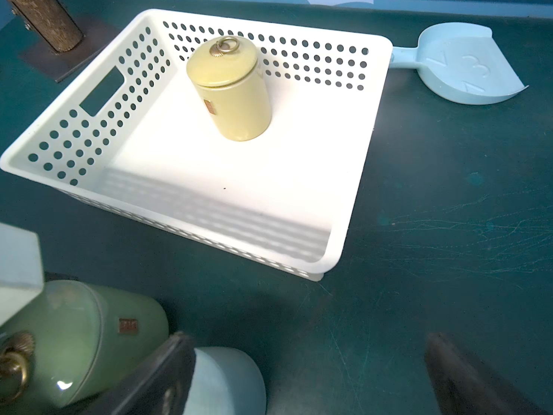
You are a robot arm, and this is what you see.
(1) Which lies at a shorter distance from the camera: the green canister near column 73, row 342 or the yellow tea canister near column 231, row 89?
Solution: the green canister
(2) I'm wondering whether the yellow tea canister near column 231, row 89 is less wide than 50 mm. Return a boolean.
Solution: false
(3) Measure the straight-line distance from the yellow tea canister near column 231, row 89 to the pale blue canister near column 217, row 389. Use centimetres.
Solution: approximately 25.3 cm
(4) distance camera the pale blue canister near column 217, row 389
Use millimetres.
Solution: approximately 149 mm
